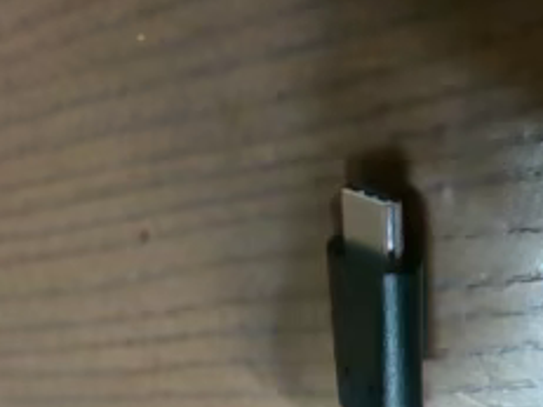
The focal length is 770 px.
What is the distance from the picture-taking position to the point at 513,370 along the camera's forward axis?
0.291 ft

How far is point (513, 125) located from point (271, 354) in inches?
1.96

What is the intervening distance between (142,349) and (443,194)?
58 millimetres

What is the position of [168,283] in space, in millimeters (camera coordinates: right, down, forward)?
(-14, 11, 110)

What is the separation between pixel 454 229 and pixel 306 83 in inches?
0.89

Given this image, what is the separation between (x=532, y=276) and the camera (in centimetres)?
8.2

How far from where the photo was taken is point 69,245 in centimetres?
11.6

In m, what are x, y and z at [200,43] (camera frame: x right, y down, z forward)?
(-0.007, -0.017, 0.089)

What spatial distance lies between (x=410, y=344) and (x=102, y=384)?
62mm

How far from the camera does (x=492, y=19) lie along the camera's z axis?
71mm

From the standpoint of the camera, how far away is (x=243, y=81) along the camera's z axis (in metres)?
0.089

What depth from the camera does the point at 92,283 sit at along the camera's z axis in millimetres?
118

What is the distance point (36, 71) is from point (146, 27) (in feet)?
0.062

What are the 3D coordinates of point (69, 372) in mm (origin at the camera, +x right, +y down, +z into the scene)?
(-33, 28, 132)

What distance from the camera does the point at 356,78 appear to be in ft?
0.267

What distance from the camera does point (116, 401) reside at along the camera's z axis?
5.11 inches

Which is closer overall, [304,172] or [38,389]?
[304,172]

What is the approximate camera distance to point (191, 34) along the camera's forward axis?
0.292 ft

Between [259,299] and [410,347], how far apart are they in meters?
0.024

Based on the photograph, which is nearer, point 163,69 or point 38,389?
point 163,69
